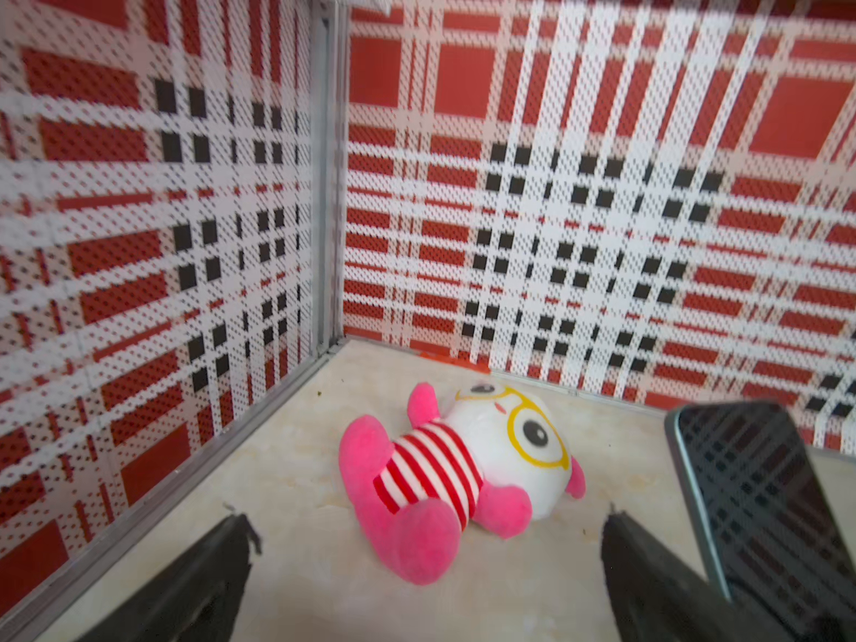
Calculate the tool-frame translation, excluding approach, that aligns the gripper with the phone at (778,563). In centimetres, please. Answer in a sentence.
Move the gripper 14.9cm to the right and 6.6cm down.
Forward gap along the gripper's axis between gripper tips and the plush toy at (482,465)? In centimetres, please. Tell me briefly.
14.3cm more.
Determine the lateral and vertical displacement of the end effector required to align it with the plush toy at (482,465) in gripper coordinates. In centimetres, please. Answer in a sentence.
Move 4.5cm to the right and 12.4cm down.
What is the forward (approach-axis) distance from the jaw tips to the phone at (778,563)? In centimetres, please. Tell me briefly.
3.4cm from the fingertips.
